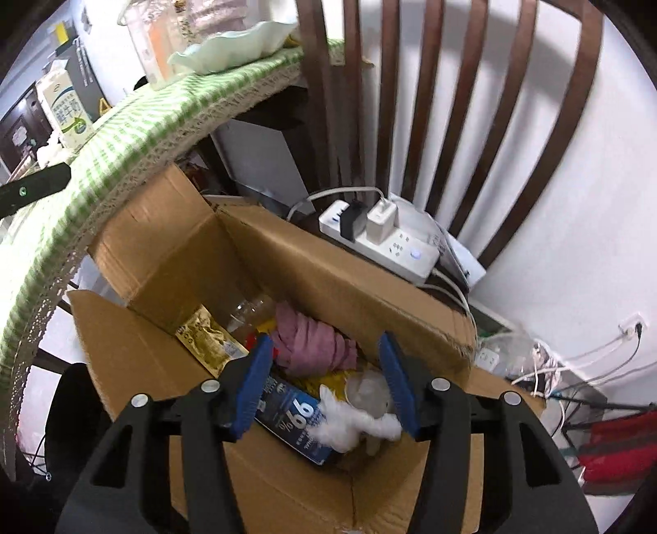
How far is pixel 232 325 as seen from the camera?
0.37 metres

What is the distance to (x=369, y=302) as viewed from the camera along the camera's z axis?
0.701ft

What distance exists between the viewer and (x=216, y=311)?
13.37 inches

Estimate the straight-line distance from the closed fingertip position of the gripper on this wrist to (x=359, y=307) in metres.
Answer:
0.10

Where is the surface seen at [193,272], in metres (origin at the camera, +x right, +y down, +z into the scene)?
(-0.163, 0.001, 0.278)

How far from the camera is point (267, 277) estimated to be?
1.055 feet

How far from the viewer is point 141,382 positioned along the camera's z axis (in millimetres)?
133

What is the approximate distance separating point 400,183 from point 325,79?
0.681ft

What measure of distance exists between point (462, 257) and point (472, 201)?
0.08 meters

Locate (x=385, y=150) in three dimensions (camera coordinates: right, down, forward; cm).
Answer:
(8.8, -18.4, 34.6)

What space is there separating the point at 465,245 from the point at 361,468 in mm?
375

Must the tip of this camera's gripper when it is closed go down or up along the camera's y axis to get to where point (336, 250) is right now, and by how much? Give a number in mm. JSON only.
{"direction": "up", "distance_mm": 59}

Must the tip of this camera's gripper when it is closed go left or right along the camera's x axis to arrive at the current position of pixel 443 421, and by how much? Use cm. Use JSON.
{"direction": "right", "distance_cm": 3.1}

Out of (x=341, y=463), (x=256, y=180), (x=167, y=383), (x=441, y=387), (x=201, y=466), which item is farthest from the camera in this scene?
(x=256, y=180)

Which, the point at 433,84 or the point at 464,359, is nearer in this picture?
the point at 464,359

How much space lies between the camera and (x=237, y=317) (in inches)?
14.70

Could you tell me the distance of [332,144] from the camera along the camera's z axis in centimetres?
39.6

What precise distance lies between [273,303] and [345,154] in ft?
0.91

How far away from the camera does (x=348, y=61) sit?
0.26m

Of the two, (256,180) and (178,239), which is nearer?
(178,239)

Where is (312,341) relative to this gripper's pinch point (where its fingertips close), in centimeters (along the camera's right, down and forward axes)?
(-1.9, 4.8, 17.0)

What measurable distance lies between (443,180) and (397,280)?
185 mm

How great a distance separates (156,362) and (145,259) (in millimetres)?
113

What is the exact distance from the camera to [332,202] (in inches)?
19.92

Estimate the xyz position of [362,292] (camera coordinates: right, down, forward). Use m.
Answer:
(0.030, 0.017, 0.211)

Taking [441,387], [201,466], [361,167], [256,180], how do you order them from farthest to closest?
[256,180] > [361,167] > [441,387] > [201,466]
